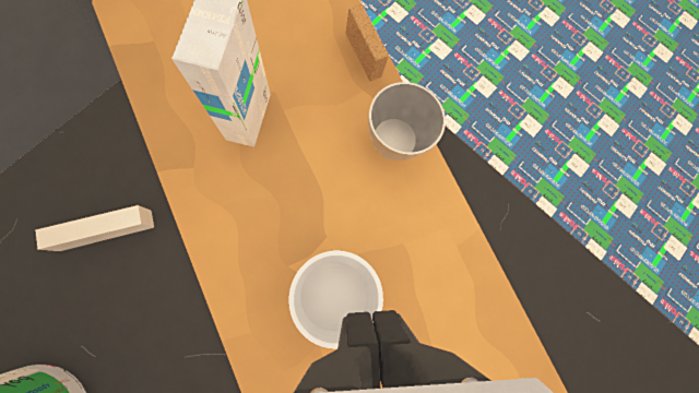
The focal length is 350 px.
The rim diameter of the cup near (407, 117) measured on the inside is 54 mm.
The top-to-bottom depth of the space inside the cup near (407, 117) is 41 mm.
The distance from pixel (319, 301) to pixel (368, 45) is 203 mm.
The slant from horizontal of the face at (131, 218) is 1°.
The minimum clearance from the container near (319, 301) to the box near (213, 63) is 102 mm.
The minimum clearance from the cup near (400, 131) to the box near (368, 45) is 29 mm.
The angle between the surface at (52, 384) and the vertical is 0°.
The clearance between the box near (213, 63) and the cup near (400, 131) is 82 mm.
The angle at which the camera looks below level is 77°.
